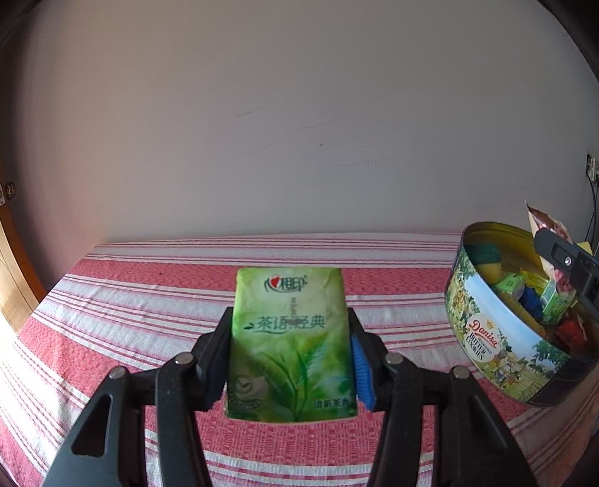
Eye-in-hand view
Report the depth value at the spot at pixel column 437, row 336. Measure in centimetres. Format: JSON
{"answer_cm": 19.0}
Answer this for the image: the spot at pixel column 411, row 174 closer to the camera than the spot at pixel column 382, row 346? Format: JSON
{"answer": false}
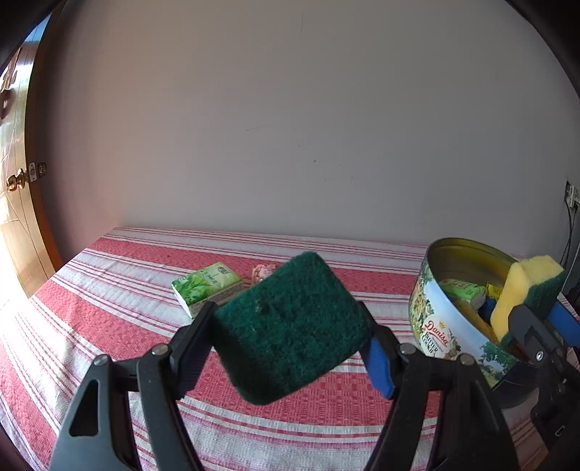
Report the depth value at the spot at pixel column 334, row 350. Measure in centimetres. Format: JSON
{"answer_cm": 8.1}
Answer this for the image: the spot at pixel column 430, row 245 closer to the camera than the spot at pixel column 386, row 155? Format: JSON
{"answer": true}
